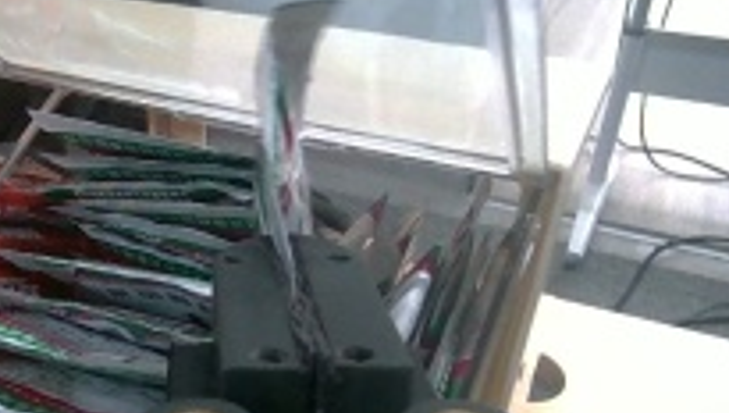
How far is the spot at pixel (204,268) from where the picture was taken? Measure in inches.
7.7 inches
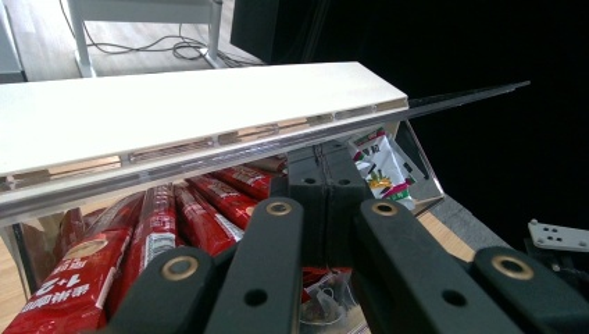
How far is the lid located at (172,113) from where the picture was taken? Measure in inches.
6.5 inches
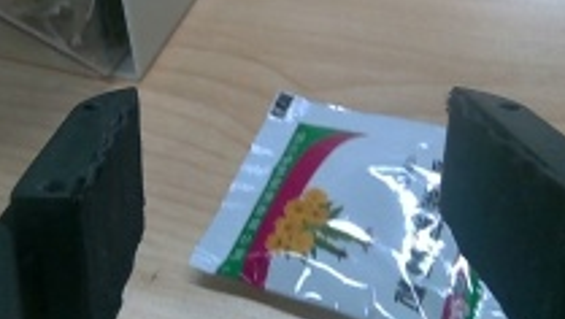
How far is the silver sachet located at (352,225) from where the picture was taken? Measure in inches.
6.4 inches
